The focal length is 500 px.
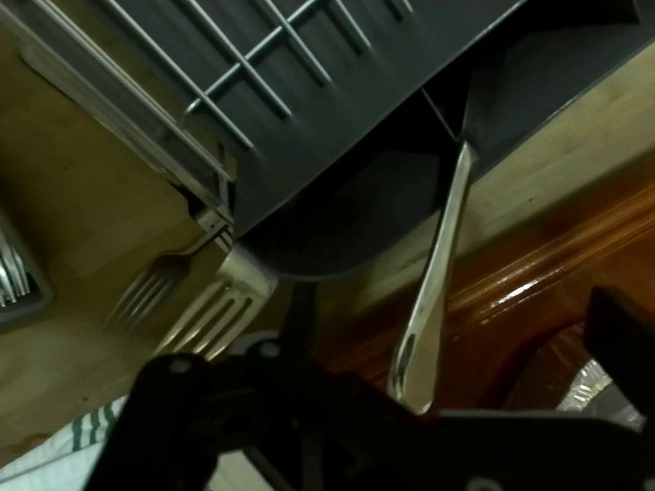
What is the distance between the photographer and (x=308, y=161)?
22.7cm

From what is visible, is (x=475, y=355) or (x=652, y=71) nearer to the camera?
(x=475, y=355)

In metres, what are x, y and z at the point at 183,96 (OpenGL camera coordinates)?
(-0.080, 0.084, -0.286)

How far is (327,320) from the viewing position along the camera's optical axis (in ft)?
1.460

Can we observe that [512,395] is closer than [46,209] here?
Yes

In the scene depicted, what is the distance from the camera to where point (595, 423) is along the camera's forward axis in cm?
9.2

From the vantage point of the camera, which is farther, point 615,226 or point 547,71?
point 615,226

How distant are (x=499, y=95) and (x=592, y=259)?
0.107m

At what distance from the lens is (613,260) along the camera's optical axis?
10.82 inches

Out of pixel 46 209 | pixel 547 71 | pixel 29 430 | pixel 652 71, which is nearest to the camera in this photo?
pixel 547 71

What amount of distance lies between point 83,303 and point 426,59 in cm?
31.3

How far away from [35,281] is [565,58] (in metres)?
0.337

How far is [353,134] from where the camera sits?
8.22 inches

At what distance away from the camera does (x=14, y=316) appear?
338mm

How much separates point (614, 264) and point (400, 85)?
167 mm

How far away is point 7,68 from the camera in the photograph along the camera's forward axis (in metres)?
0.304

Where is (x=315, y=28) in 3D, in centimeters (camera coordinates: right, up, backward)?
(-0.6, 12.2, -28.3)

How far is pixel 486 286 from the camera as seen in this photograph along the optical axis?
27.5 cm

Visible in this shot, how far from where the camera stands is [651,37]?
209 mm

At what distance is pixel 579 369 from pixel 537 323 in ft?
0.237

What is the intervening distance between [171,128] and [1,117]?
0.133 m

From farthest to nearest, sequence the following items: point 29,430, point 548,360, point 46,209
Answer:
point 29,430 > point 46,209 > point 548,360

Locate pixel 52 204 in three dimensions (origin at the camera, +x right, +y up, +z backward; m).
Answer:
(-0.184, 0.027, -0.348)
